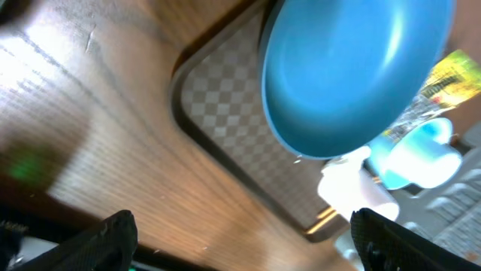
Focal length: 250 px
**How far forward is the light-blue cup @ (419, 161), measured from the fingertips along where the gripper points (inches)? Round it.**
About 7 in along the axis.

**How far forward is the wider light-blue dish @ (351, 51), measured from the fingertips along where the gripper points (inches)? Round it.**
About 8 in along the axis.

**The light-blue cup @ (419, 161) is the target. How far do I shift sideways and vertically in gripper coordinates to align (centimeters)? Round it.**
It's 22 cm right and 9 cm down in the gripper's frame.

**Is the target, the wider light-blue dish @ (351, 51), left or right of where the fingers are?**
That's right.

